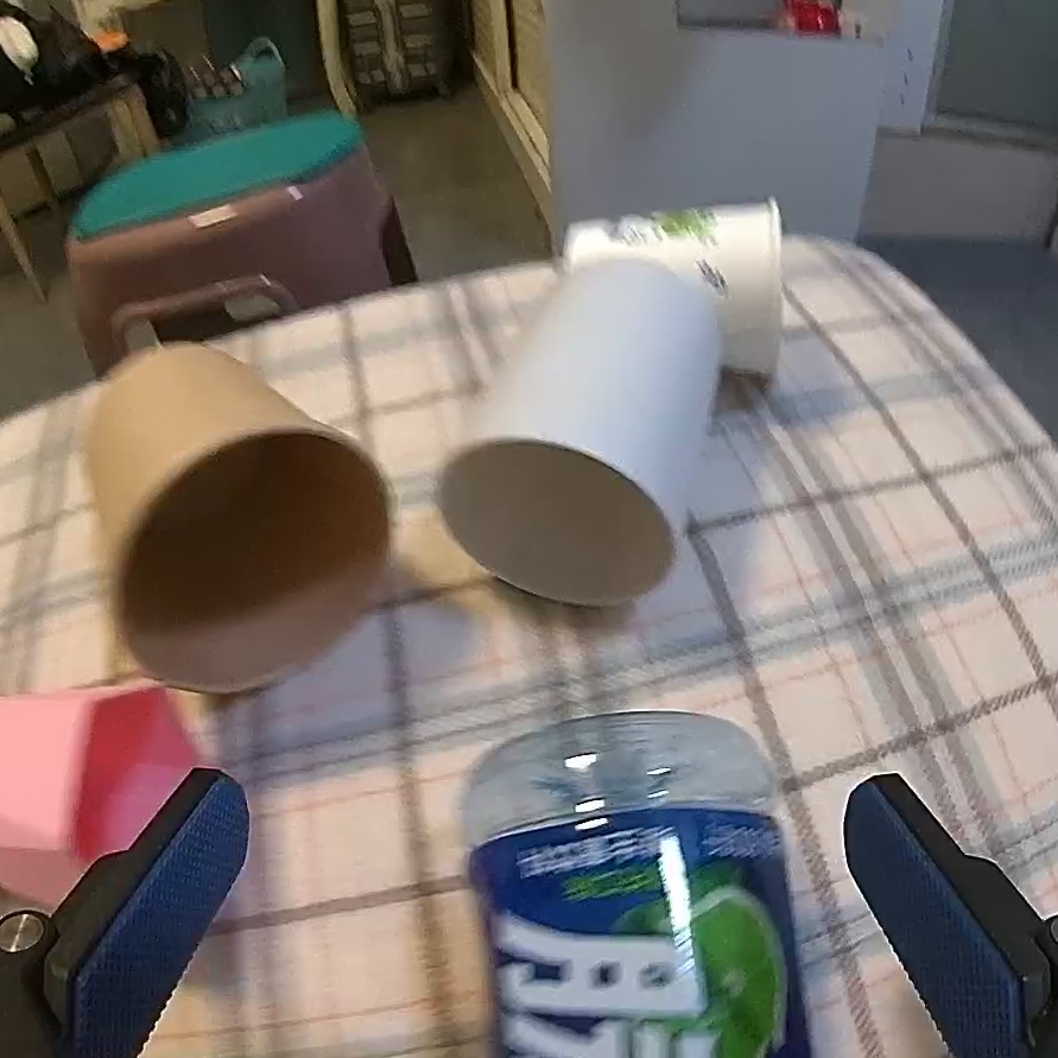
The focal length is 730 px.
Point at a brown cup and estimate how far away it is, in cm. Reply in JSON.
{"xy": [228, 531], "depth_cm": 25.2}
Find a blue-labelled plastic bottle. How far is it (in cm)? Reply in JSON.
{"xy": [644, 994], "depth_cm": 10.6}
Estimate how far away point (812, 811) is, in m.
0.19
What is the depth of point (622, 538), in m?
0.20
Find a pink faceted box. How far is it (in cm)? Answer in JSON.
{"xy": [26, 786], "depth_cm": 13.7}
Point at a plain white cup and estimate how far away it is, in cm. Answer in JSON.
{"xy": [590, 448], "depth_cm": 17.5}
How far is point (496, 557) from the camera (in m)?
0.22
